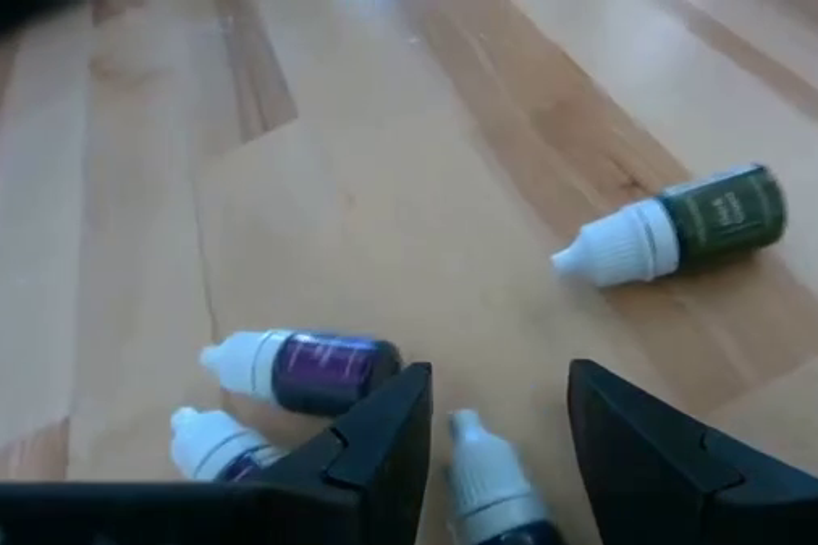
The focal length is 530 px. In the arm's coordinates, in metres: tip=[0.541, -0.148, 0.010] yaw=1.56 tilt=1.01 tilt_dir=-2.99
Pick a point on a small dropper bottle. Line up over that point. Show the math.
Small dropper bottle: pixel (485, 502)
Where the gripper would land: (509, 400)
Gap right in the image ≈ -0.004 m
Gap up in the image ≈ -0.024 m
Image right, in the arm's axes = (cos(yaw), sin(yaw)) = (cos(1.56), sin(1.56)) = (0.011, 1.000)
Image up, in the arm's axes = (-sin(yaw), cos(yaw)) = (-1.000, 0.011)
Move = gap right * image right + gap up * image up = -0.004 * (0.011, 1.000) + (-0.024) * (-1.000, 0.011) = (0.024, -0.004) m
Target = tip + move = (0.541, -0.148) + (0.024, -0.004) = (0.565, -0.152) m
Length of the move = sqrt(0.024^2 + (-0.004)^2) = 0.024 m
Already lined up (within 0.02 m)? 0.024 >= 0.02, so no
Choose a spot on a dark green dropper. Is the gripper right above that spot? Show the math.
Dark green dropper: pixel (683, 228)
Where the gripper would land: (509, 400)
Gap right in the image ≈ 0.041 m
Gap up in the image ≈ 0.025 m
Image right, in the arm's axes = (cos(yaw), sin(yaw)) = (cos(1.56), sin(1.56)) = (0.011, 1.000)
Image up, in the arm's axes = (-sin(yaw), cos(yaw)) = (-1.000, 0.011)
Move = gap right * image right + gap up * image up = 0.041 * (0.011, 1.000) + 0.025 * (-1.000, 0.011) = (-0.025, 0.041) m
Target = tip + move = (0.541, -0.148) + (-0.025, 0.041) = (0.516, -0.107) m
Length of the move = sqrt((-0.025)^2 + 0.041^2) = 0.048 m
Lined up (within 0.02 m)? 0.048 >= 0.02, so no
